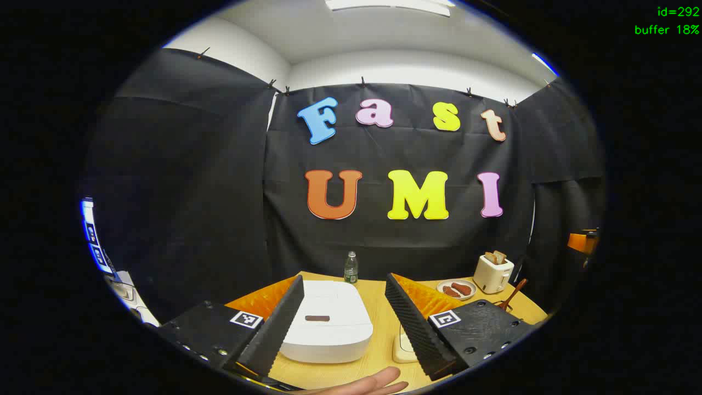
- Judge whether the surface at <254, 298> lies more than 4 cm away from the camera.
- Yep.
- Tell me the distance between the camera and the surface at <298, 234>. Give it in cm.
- 95.7 cm.
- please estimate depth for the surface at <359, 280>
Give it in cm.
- 81.6 cm.
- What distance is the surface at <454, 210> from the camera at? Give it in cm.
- 86.0 cm.
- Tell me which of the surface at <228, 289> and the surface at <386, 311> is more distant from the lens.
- The surface at <228, 289>.
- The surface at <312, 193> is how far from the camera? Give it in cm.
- 96.6 cm.
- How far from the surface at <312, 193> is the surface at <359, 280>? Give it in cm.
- 59.3 cm.
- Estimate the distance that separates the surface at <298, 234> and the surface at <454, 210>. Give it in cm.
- 90.4 cm.
